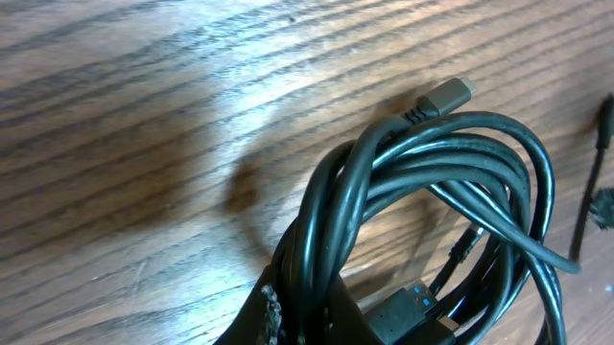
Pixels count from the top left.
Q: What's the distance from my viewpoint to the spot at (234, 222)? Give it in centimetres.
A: Looks like 11.8 centimetres.
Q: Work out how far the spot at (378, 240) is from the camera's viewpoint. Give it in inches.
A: About 5.8 inches.
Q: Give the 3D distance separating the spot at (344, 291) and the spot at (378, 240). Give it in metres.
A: About 0.076 metres apart.
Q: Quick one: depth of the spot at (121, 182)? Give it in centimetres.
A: It's about 10.0 centimetres away.
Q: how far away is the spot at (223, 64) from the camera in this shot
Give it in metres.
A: It's roughly 0.105 metres from the lens.
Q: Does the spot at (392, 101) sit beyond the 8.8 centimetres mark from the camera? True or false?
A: True
